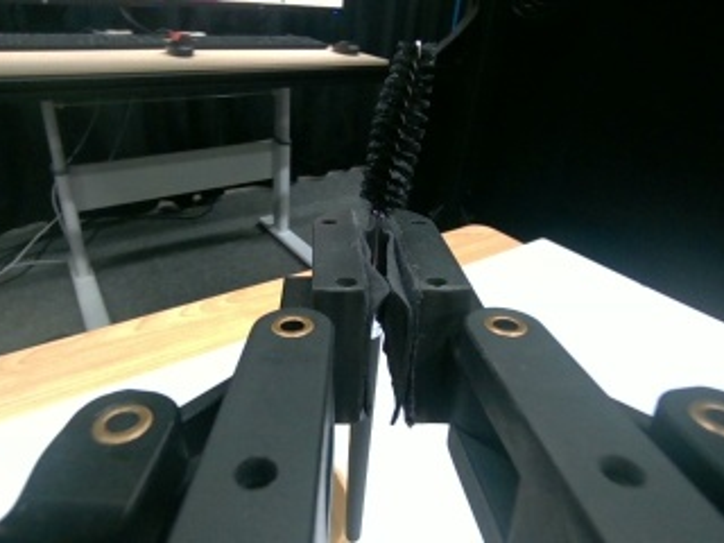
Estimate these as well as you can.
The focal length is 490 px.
lens-to-point x=62, y=243 distance: 1.83 metres
point x=188, y=82 camera range: 1.02 metres
point x=308, y=184 distance from lens: 2.56 metres
point x=168, y=365 depth: 0.37 metres
point x=494, y=143 camera distance: 1.41 metres
distance from camera to point x=523, y=102: 1.28 metres
